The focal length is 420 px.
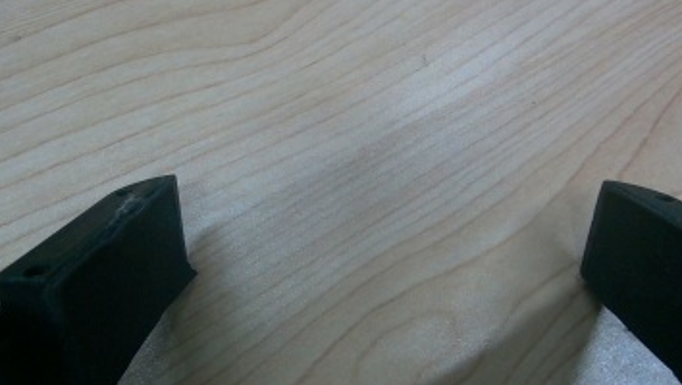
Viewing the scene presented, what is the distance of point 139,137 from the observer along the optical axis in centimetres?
11.1

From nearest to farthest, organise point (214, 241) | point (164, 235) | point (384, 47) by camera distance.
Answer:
1. point (164, 235)
2. point (214, 241)
3. point (384, 47)

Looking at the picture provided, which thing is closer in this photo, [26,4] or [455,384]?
[455,384]

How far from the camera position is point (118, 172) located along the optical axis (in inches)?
4.20

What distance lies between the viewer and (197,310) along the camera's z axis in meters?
0.093

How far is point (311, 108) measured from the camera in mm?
114

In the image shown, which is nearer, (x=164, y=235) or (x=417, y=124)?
(x=164, y=235)

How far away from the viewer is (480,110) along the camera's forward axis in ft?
0.373

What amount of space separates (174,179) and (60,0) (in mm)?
94

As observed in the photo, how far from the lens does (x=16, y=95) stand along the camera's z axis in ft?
0.382

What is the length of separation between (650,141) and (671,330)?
0.207 ft

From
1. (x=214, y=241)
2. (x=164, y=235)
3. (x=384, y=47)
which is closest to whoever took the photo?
(x=164, y=235)

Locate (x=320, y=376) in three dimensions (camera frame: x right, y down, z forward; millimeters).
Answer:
(-4, 38, 88)

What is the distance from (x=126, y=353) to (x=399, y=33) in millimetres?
107

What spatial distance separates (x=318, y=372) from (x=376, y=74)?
7.9cm

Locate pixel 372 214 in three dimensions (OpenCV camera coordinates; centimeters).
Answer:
(0.8, 0.5, 10.2)

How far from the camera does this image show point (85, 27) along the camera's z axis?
12.6 centimetres

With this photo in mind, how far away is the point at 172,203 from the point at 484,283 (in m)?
0.069

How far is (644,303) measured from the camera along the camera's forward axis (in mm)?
71

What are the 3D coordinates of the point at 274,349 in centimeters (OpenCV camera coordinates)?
(-1.4, 3.3, 9.0)

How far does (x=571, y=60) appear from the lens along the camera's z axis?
0.396 ft

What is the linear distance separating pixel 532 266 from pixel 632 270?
0.080ft

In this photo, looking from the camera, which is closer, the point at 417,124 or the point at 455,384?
the point at 455,384
